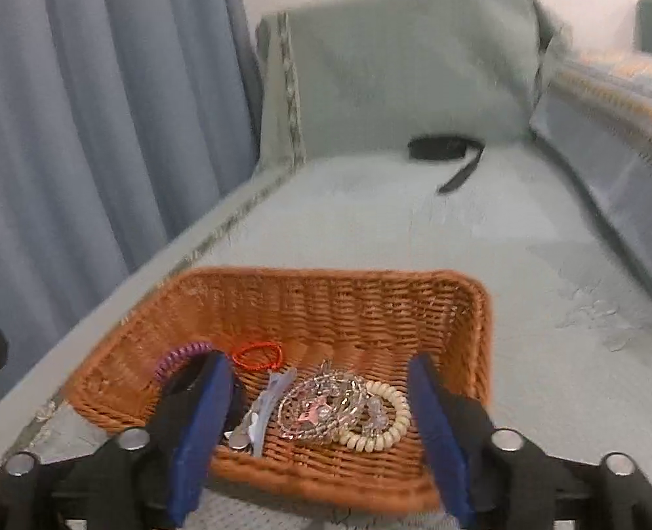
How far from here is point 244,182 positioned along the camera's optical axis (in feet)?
3.646

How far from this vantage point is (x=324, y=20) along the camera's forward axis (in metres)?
0.966

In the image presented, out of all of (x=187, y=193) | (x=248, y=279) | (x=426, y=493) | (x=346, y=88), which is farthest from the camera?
(x=346, y=88)

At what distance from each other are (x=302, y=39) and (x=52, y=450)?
109.1cm

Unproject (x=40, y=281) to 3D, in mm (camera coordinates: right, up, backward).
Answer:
(-448, -26, -520)

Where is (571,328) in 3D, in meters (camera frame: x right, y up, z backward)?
(0.221, -0.057, -0.313)

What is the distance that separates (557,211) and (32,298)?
805 millimetres

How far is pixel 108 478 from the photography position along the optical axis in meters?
0.060

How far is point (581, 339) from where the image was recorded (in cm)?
29.8

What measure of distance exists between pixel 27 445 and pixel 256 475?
0.948 feet

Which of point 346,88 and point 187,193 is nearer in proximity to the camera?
point 187,193

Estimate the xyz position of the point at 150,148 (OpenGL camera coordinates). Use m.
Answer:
(-0.372, 0.247, -0.778)

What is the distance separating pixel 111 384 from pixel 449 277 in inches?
11.11

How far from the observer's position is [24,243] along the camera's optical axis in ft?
1.633

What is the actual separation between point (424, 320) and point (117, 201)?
641mm

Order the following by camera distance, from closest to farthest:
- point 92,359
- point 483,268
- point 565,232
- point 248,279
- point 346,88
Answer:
point 92,359, point 248,279, point 483,268, point 565,232, point 346,88

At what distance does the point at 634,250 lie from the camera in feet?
1.220

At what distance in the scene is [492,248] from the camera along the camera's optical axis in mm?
462

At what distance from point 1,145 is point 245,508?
2.034ft

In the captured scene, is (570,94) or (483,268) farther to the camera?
(570,94)

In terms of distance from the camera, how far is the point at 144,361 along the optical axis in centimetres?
32.3

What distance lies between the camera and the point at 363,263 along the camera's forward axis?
0.487 metres

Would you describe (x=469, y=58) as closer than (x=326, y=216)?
No
